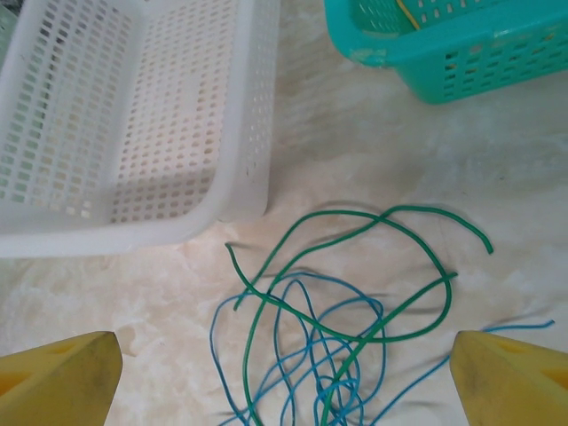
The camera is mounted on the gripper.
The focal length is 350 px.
Q1. Suppose someone pokes the white basket at [137, 102] so it slides left in the picture; does it go toward the centre or away from the centre of the frame?
A1. Away from the centre

Q2. Looking at a transparency of this image from its reverse side, is the teal basket at [379, 37] to the left or right?
A2. Left

